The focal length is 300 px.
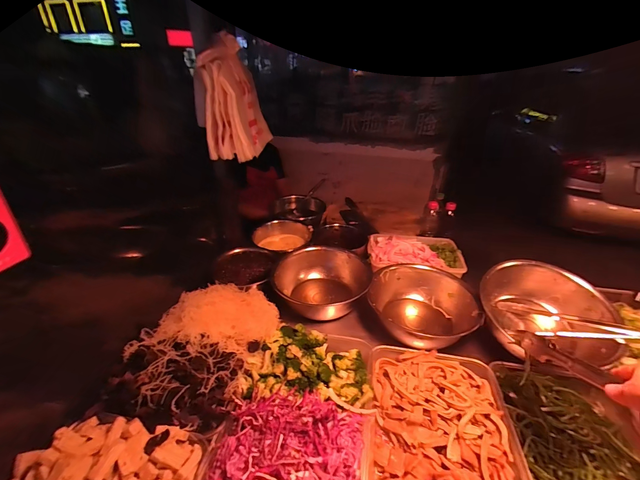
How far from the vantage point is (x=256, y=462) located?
0.47 m

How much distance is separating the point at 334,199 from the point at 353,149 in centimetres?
39.7

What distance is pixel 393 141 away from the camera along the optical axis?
2098 millimetres

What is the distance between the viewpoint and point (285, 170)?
2.09m

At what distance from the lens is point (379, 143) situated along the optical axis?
2113 mm

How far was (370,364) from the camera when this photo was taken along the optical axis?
2.177 ft

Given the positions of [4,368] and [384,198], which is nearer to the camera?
[4,368]

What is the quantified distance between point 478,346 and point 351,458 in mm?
468

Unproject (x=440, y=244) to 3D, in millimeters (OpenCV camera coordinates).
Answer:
(430, 15, 1079)

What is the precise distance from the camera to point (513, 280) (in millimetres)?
792

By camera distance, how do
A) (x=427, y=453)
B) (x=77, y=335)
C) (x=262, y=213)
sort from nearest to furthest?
(x=427, y=453) → (x=77, y=335) → (x=262, y=213)

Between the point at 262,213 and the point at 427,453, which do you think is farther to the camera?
the point at 262,213

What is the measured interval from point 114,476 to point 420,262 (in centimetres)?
87.7

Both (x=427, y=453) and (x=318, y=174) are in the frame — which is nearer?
(x=427, y=453)

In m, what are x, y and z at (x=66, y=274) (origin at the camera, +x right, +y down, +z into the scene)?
(-0.952, 0.129, 1.133)

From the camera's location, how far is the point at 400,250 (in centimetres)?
99.8

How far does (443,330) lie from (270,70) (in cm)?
206.1

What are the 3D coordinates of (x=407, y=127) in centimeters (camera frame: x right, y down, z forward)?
(58.9, -75.7, 203.1)

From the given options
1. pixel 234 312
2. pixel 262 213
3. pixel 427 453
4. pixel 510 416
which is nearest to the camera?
pixel 427 453

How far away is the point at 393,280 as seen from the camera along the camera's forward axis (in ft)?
2.96

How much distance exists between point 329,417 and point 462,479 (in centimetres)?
22.0

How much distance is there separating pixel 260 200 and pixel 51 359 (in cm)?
139.4

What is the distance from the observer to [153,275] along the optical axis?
1.15m
